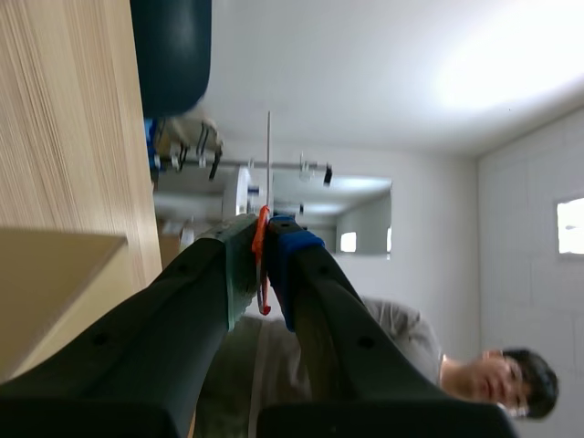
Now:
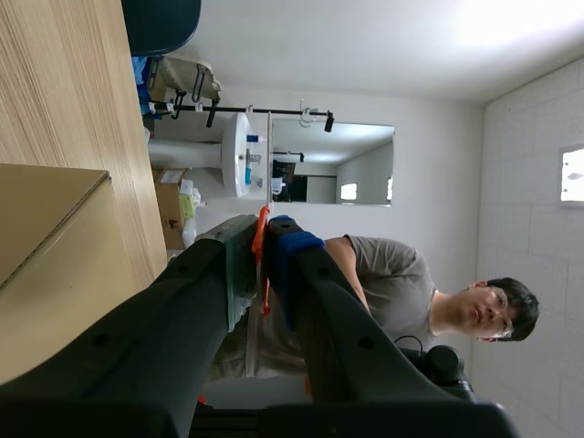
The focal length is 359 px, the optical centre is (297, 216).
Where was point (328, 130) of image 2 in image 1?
[327, 181]
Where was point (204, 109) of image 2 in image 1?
[207, 162]
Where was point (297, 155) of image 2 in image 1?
[297, 206]
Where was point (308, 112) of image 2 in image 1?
[308, 165]
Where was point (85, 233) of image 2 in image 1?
[102, 291]
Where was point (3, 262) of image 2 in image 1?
[30, 320]
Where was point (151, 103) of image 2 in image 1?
[157, 156]
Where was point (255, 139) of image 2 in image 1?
[256, 191]
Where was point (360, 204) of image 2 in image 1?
[360, 255]
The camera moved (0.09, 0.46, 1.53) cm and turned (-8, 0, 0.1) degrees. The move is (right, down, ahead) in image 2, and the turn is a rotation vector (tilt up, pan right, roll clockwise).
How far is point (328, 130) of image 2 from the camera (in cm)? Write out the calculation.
Match in image 1: (327, 181)
Lens distortion: small
Corrected for the turn = (327, 181) rotated by (8, 0, -0.1) degrees = (328, 129)
Parallax in y = 129 - 130 = -1 px, too small to triangulate
Estimated depth ~ 186.2 cm
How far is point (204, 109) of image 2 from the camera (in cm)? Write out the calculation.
Match in image 1: (207, 162)
Lens distortion: small
Corrected for the turn = (207, 162) rotated by (8, 0, -0.1) degrees = (204, 109)
Parallax in x = 204 - 204 = 0 px, too small to triangulate
Estimated depth ~ 178.2 cm
